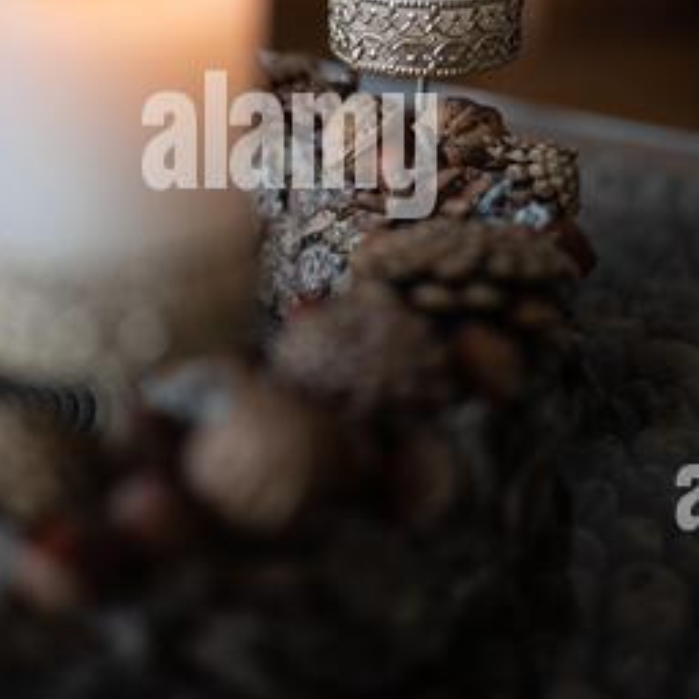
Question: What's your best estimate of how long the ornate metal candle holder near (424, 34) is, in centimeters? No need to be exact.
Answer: 5 cm

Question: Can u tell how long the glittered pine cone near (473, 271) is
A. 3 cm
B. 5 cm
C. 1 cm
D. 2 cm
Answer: B

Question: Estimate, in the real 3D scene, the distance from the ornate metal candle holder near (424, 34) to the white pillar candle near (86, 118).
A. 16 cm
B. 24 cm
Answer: B

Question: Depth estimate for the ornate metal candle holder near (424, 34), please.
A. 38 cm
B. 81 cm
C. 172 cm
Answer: B

